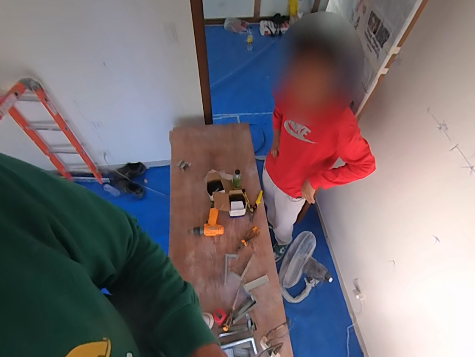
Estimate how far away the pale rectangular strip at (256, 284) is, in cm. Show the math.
Opposite edges: (244, 289), (268, 277)
True span ~ 14.7 cm
Apparent span = sqrt((268 - 244)**2 + (289 - 277)**2) = 27 px
Focal length ~ 250 px
Distance = focal length * true span / apparent span = 250 * 14.7 / 27 = 136.1 cm
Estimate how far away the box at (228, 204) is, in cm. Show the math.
Opposite edges: (213, 203), (247, 203)
True span ~ 21.0 cm
Apparent span = 247 - 213 = 34 px
Distance = focal length * true span / apparent span = 250 * 21.0 / 34 = 154.4 cm
